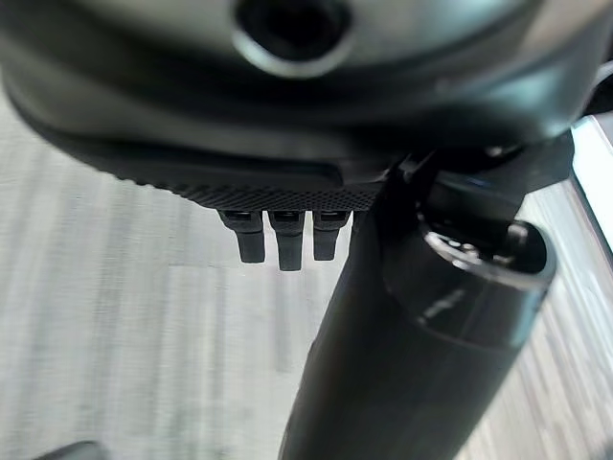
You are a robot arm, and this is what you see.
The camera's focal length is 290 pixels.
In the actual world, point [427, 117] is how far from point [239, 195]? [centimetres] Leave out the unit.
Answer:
5.3
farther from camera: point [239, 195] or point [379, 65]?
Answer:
point [239, 195]
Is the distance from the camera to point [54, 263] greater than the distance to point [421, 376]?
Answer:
yes
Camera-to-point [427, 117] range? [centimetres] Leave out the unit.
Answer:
5.4
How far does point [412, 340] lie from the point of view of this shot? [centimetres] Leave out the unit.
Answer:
7.2
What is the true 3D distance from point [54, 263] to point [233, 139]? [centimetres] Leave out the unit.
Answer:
59.3
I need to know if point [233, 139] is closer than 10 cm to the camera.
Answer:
yes
